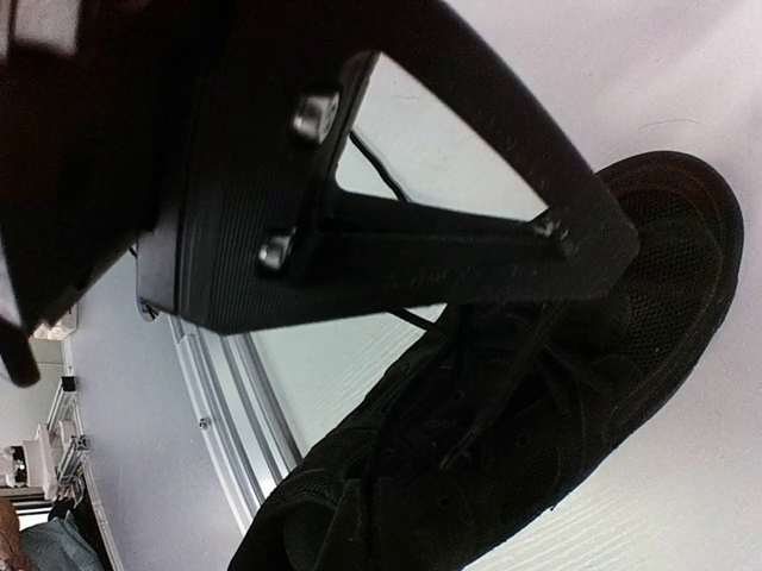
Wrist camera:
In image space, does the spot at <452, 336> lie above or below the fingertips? above
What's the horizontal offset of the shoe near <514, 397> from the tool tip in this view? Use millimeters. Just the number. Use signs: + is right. +42
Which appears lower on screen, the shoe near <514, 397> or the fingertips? the fingertips
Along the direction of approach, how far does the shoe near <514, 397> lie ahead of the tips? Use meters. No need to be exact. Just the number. 0.03
